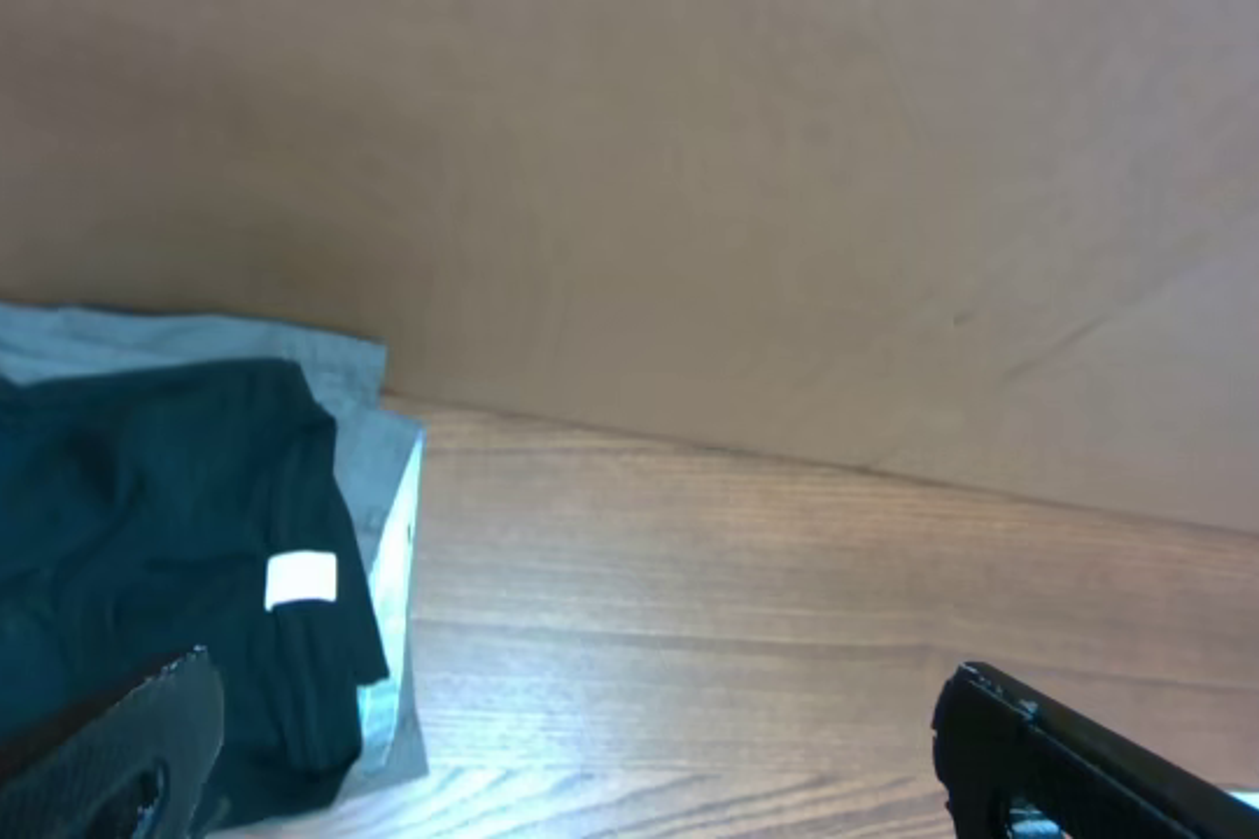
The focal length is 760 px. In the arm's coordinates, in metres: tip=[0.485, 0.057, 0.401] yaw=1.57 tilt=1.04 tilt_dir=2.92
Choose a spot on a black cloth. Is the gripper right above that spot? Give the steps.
Black cloth: pixel (75, 509)
Going straight down, the gripper lands at: (322, 831)
Gap right in the picture ≈ -0.144 m
Gap up in the picture ≈ 0.127 m
Picture right, in the arm's axes = (cos(yaw), sin(yaw)) = (cos(1.57), sin(1.57)) = (0.001, 1.000)
Picture up, in the arm's axes = (-sin(yaw), cos(yaw)) = (-1.000, 0.001)
Move = gap right × picture right + gap up × picture up = -0.144 × (0.001, 1.000) + 0.127 × (-1.000, 0.001) = (-0.127, -0.144) m
Target = tip + move = (0.485, 0.057) + (-0.127, -0.144) = (0.358, -0.087) m
Distance to move = √((-0.127)² + (-0.144)²) = 0.192 m
Lined up (within 0.02 m)? 0.192 ≥ 0.02, so no
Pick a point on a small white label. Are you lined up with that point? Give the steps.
Small white label: pixel (304, 569)
Going straight down, the gripper lands at: (322, 831)
Gap right in the picture ≈ -0.037 m
Gap up in the picture ≈ 0.113 m
Picture right, in the arm's axes = (cos(yaw), sin(yaw)) = (cos(1.57), sin(1.57)) = (0.001, 1.000)
Picture up, in the arm's axes = (-sin(yaw), cos(yaw)) = (-1.000, 0.001)
Move = gap right × picture right + gap up × picture up = -0.037 × (0.001, 1.000) + 0.113 × (-1.000, 0.001) = (-0.113, -0.037) m
Target = tip + move = (0.485, 0.057) + (-0.113, -0.037) = (0.372, 0.020) m
Distance to move = √((-0.113)² + (-0.037)²) = 0.119 m
Lined up (within 0.02 m)? 0.119 ≥ 0.02, so no
